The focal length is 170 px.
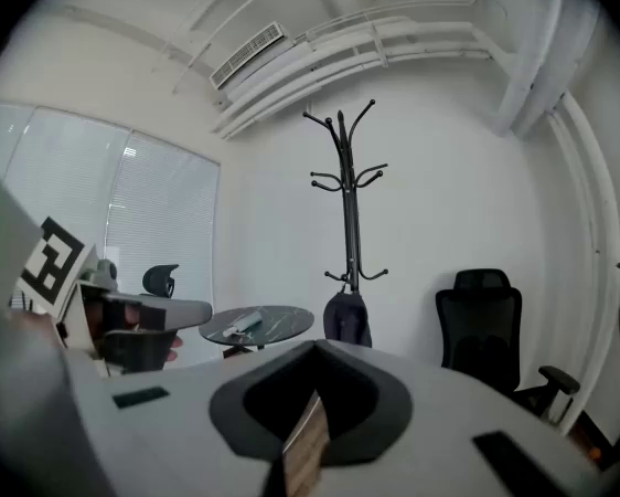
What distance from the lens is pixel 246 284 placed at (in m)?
1.732

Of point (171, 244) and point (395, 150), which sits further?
point (171, 244)

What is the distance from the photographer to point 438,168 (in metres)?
0.925

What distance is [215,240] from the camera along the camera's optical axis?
1.756 metres

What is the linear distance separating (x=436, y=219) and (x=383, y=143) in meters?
0.714

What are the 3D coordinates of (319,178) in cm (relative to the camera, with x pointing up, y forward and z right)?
(62.0, 141.7, 8.2)

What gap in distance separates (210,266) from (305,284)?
43.87 inches

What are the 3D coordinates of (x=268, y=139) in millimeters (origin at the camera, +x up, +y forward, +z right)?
(1358, 1859, -515)

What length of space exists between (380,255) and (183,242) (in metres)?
1.832

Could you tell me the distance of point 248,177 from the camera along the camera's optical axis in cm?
193.4

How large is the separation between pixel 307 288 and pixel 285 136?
66.31 inches

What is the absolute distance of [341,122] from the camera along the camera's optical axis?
620mm

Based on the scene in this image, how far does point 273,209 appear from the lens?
65.04 inches

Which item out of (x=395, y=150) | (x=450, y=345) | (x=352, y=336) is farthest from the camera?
(x=395, y=150)

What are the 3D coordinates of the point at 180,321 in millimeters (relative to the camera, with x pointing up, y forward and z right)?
(-65, 120, -117)

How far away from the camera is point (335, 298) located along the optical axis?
480 millimetres

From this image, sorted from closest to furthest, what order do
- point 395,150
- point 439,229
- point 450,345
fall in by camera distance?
point 450,345, point 439,229, point 395,150

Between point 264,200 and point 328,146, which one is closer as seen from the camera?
point 328,146

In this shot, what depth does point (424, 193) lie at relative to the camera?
0.971 meters

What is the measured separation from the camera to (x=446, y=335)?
698 millimetres

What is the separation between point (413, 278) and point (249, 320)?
1.088 metres

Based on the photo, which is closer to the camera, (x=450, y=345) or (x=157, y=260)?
(x=450, y=345)

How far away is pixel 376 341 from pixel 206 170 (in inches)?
95.58
